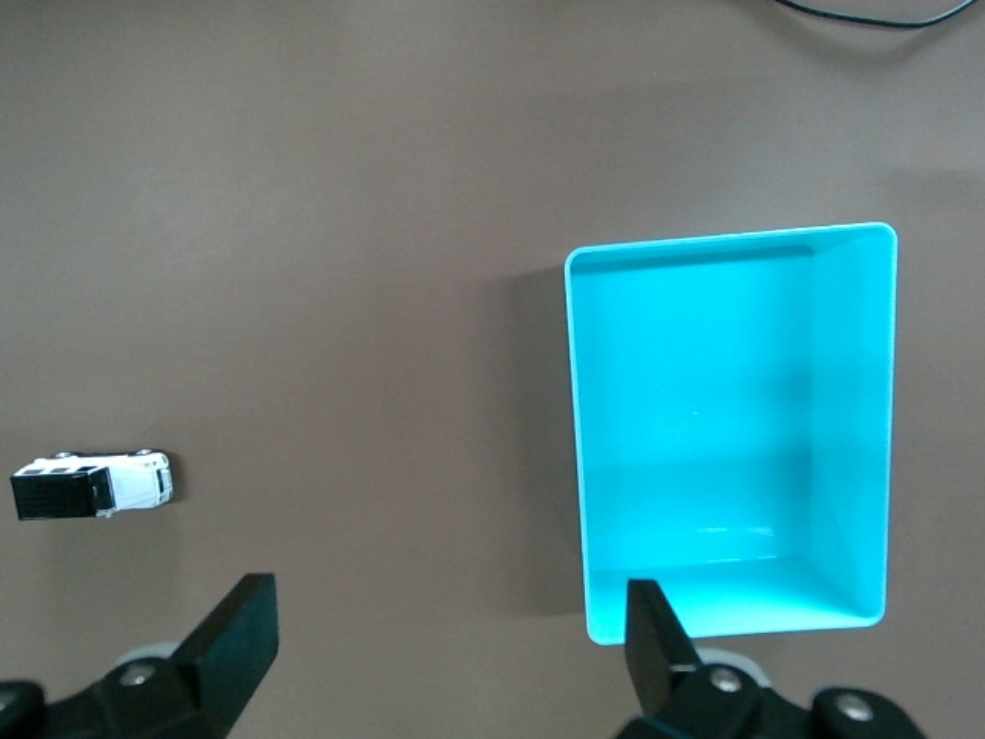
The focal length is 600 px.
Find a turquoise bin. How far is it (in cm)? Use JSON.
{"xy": [733, 354], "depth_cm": 54.6}
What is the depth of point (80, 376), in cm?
55.9
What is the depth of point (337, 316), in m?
0.54
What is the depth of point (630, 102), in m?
0.51
